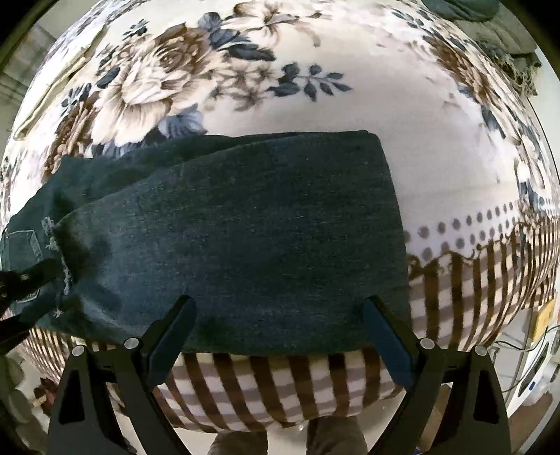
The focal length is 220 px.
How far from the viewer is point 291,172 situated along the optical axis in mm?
145

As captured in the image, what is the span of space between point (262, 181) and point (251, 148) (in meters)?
0.029

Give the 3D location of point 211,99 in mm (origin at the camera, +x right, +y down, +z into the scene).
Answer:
(-69, -136, 178)

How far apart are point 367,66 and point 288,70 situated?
0.091 meters

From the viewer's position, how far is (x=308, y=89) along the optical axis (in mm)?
169

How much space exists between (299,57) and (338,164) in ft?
0.471

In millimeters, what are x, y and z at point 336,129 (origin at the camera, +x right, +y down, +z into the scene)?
(49, -90, 164)

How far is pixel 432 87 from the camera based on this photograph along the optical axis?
0.524 ft

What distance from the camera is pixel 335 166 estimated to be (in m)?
0.145

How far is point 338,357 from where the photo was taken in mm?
131

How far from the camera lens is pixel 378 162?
14.8 cm

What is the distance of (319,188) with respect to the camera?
142 millimetres

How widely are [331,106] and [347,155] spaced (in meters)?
0.060

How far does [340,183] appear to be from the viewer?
0.468 feet
